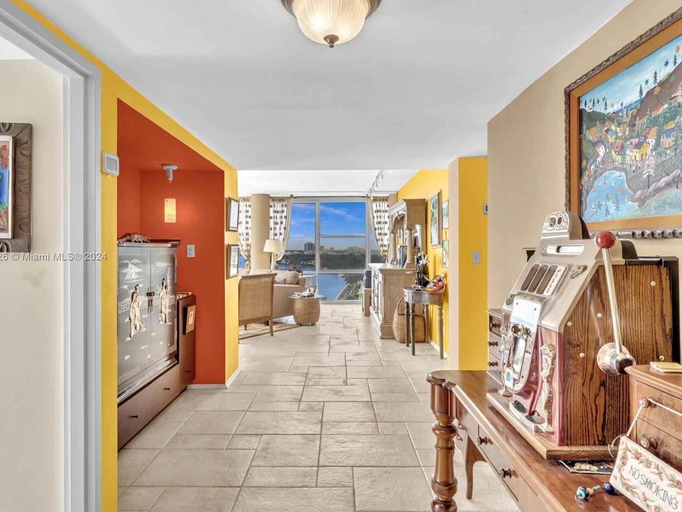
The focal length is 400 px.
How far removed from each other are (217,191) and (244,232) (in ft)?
19.3

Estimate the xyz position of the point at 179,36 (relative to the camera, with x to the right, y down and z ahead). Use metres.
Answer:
(-0.70, -0.95, 1.75)

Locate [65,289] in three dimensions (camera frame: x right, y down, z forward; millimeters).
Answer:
(-1303, 157, 1900)

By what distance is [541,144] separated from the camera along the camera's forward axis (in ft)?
7.16

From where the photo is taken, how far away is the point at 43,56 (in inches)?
66.7

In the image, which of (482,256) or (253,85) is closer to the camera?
(253,85)

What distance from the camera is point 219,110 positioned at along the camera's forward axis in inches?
106

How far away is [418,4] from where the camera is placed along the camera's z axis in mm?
1531

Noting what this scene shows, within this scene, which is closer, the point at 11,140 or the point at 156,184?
the point at 11,140

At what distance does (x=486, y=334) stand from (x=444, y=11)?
11.0 feet

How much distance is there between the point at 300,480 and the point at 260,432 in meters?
0.75

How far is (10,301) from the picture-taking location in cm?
190

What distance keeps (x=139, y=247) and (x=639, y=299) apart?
3.06 metres

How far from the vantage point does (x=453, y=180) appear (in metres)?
4.30

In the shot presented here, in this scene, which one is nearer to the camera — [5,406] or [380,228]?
[5,406]

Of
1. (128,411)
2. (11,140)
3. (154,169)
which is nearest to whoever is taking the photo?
(11,140)

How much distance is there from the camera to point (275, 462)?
2653 mm

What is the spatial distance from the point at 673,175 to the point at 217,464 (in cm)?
282

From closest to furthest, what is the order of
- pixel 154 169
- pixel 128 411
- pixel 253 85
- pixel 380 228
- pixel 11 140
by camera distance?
pixel 11 140
pixel 253 85
pixel 128 411
pixel 154 169
pixel 380 228

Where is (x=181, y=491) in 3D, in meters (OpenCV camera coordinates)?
(-0.94, 1.38, 2.36)

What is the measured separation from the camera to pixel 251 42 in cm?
181

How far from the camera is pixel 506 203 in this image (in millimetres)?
2631

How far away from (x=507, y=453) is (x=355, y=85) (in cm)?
196
